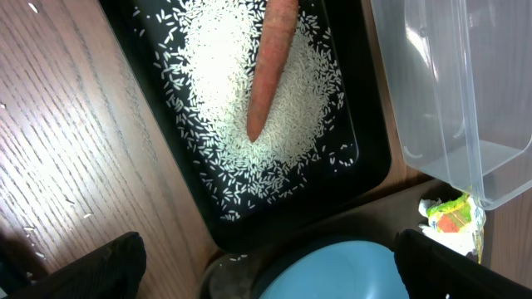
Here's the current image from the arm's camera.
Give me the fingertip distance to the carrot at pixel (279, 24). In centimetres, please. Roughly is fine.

18 cm

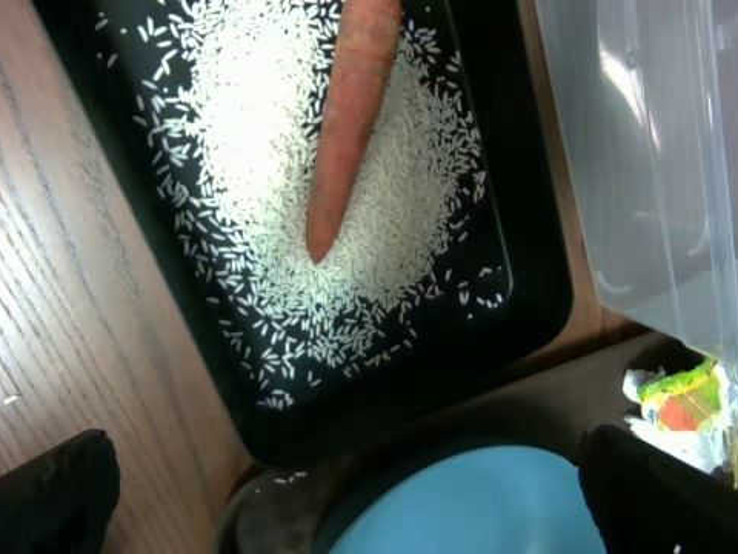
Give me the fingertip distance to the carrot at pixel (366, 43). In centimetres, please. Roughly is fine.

18 cm

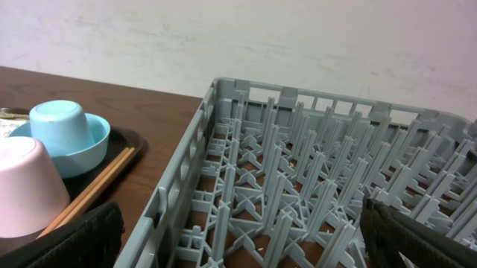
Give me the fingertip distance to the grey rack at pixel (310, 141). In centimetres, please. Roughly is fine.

29 cm

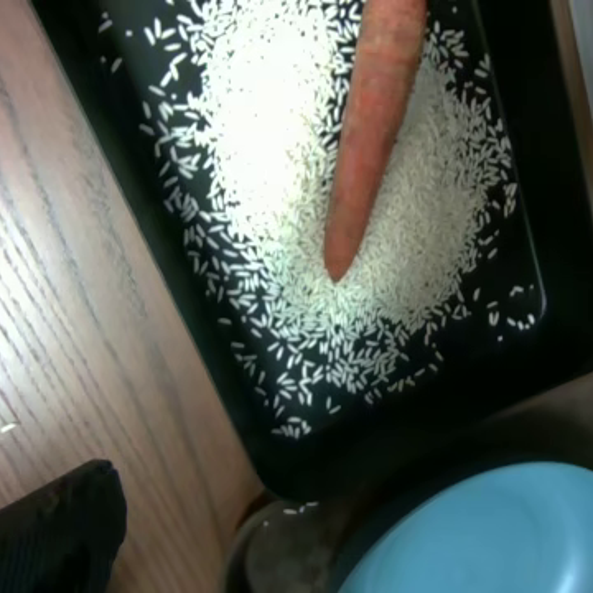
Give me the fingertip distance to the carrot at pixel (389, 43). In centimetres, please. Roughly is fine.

18 cm

